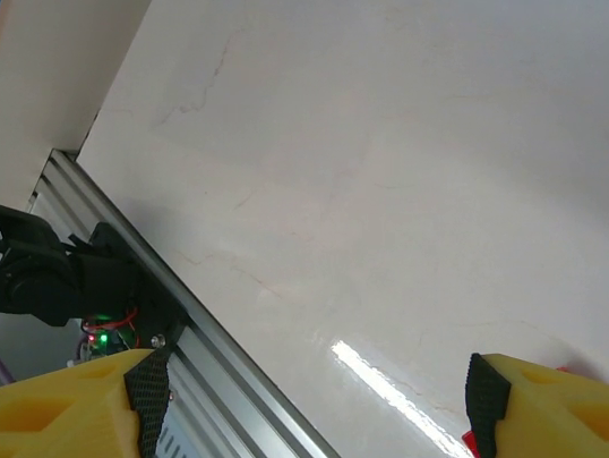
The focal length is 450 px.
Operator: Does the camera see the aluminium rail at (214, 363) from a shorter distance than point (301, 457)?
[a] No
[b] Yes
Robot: [a] No
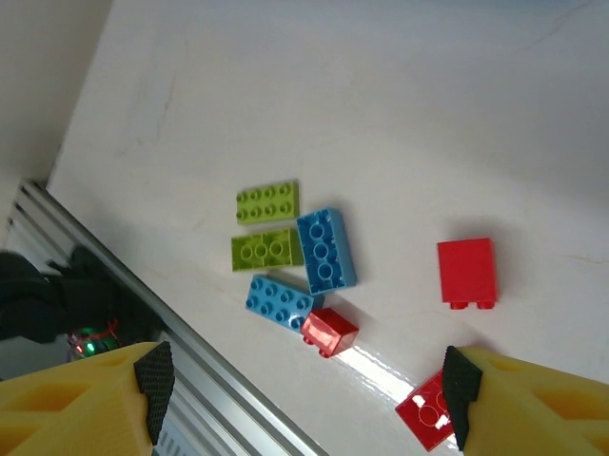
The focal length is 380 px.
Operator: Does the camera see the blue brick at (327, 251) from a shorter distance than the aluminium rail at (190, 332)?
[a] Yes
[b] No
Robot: [a] Yes
